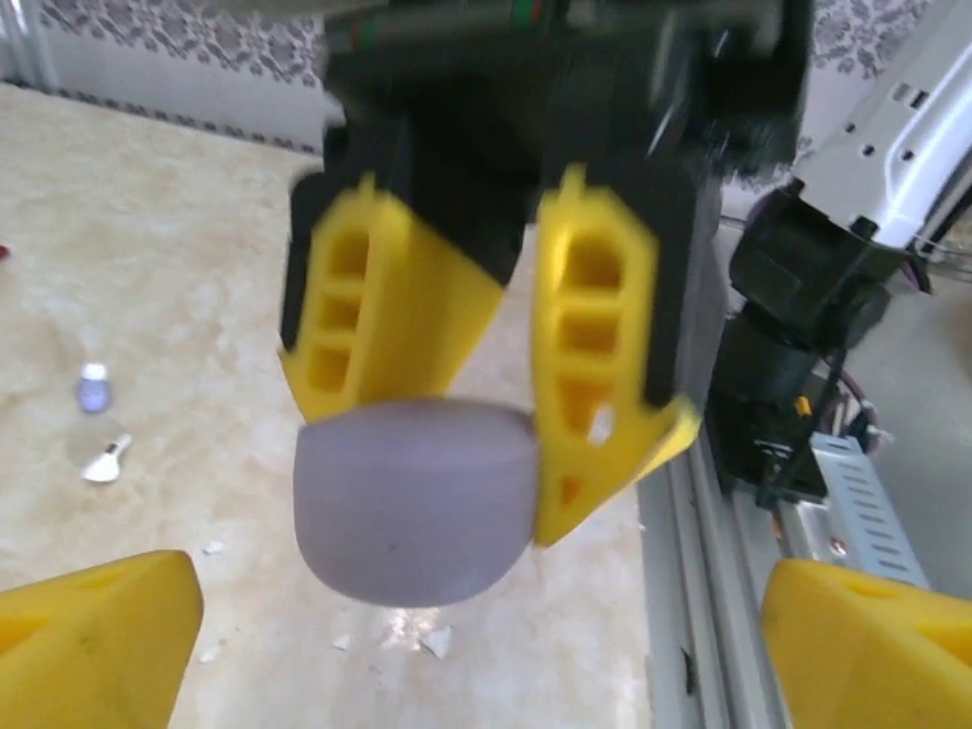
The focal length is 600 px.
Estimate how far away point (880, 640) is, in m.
0.066
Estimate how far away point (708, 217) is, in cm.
9.1
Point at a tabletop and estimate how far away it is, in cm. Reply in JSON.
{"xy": [181, 228], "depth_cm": 47.8}
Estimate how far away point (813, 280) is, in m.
0.337
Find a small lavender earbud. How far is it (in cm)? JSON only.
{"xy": [94, 389], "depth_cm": 32.6}
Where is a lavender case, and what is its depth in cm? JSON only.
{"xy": [419, 509], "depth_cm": 8.4}
